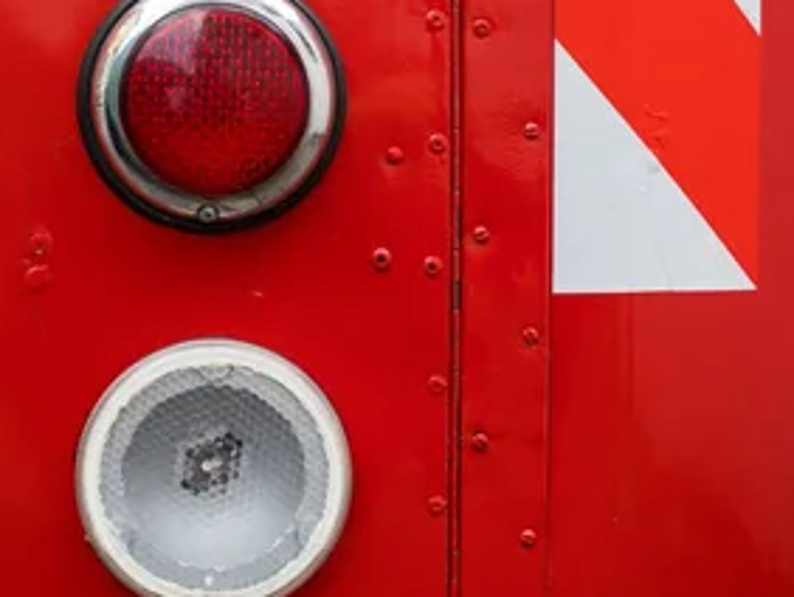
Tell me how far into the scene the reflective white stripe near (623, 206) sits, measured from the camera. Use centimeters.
about 116.5 cm
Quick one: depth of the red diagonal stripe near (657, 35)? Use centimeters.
about 116.1 cm
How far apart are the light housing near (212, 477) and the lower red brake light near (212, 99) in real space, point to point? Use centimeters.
about 17.6 cm
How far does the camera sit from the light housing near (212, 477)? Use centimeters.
about 113.7 cm
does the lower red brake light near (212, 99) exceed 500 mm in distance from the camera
yes
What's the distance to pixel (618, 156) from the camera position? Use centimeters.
about 116.3 cm
